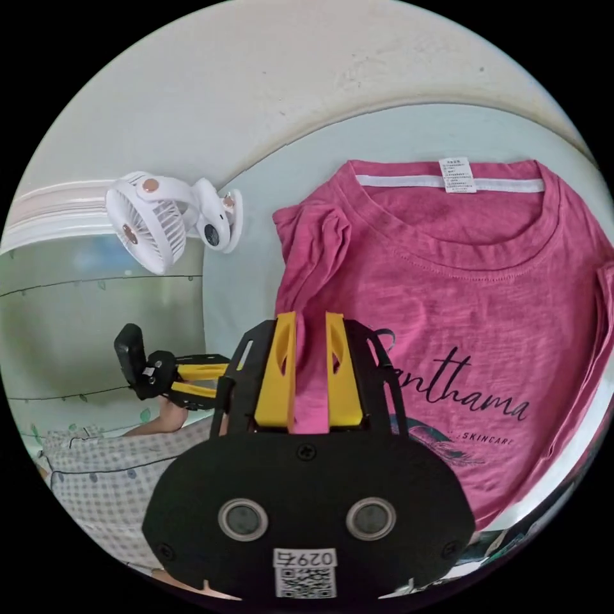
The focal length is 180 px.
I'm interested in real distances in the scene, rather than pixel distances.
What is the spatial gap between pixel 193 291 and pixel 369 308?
596 mm

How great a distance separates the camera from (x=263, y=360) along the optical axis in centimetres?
8.2

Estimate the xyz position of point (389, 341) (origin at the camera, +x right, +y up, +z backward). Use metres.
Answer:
(0.089, -0.034, -0.186)

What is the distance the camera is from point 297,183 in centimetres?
25.7

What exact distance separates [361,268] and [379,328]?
0.07 metres

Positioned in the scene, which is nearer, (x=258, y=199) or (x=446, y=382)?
(x=446, y=382)

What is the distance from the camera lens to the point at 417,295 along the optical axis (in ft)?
0.55

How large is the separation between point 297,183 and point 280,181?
0.05m

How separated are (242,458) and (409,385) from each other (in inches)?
7.75

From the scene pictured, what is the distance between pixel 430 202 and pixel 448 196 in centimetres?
2.2

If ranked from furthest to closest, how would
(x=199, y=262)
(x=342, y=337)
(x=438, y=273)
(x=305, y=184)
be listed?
(x=199, y=262), (x=305, y=184), (x=438, y=273), (x=342, y=337)

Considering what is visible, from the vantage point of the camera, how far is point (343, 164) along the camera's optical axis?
20.3cm

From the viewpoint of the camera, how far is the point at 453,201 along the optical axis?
0.411ft

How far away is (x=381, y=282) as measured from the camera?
0.605 feet

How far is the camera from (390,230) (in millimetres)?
173

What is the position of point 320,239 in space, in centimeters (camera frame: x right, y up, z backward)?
(1.3, 8.6, -20.4)

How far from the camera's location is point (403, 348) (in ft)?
0.59

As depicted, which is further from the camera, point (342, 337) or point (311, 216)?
point (311, 216)

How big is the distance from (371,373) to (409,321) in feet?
0.42

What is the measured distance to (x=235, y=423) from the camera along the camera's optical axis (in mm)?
56

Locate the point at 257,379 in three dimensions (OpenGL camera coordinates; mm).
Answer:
(-23, -30, -73)

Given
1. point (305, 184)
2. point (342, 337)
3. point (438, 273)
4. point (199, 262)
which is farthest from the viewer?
point (199, 262)

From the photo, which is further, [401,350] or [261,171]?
[261,171]
